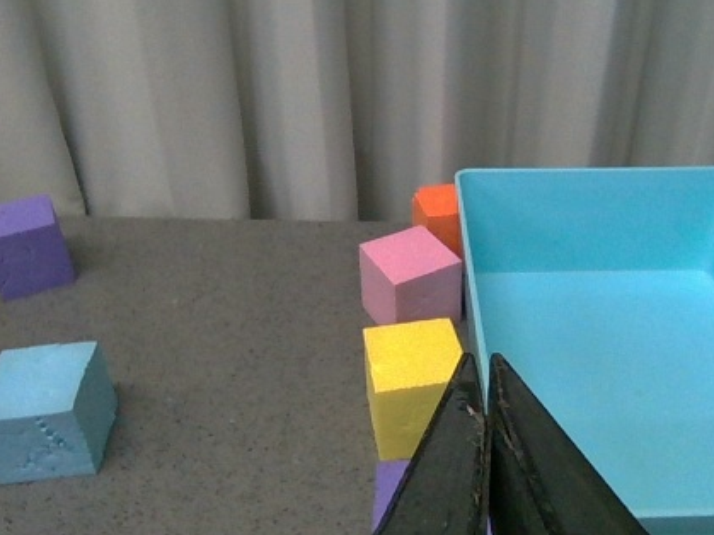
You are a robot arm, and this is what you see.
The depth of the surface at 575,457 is 0.077 metres.
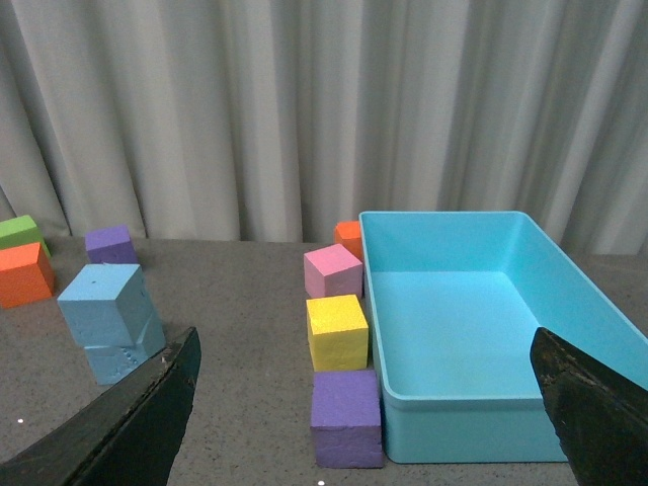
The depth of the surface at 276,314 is 0.542 metres.
